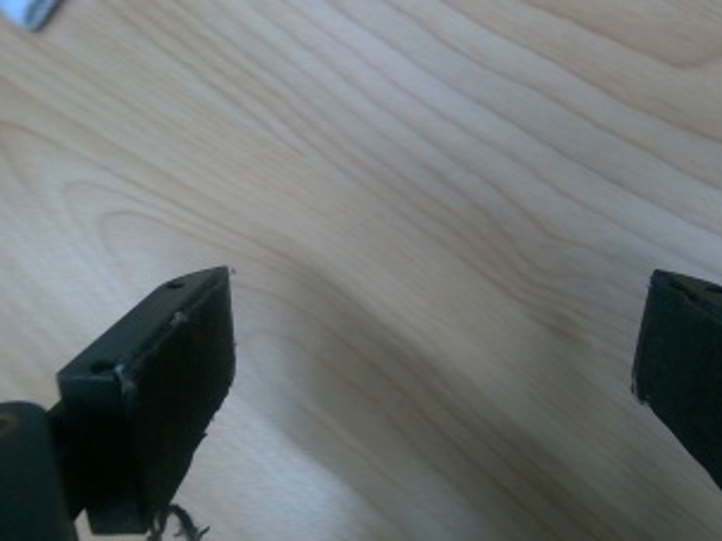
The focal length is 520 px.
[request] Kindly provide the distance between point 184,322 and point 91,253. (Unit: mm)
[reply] 78 millimetres.
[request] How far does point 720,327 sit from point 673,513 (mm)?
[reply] 61 millimetres.
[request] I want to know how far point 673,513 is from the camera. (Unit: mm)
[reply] 111 millimetres.
